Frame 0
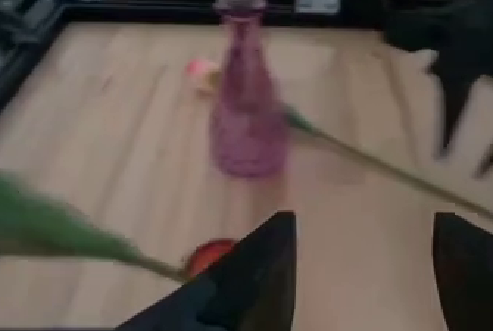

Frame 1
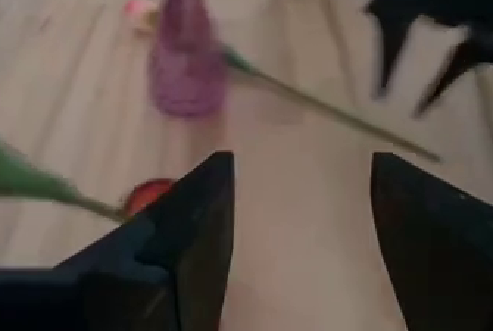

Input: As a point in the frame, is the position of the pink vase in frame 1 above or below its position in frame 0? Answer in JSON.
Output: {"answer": "above"}
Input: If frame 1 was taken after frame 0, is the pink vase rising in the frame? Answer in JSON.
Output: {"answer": "yes"}
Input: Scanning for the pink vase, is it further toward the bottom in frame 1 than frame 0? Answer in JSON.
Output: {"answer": "no"}
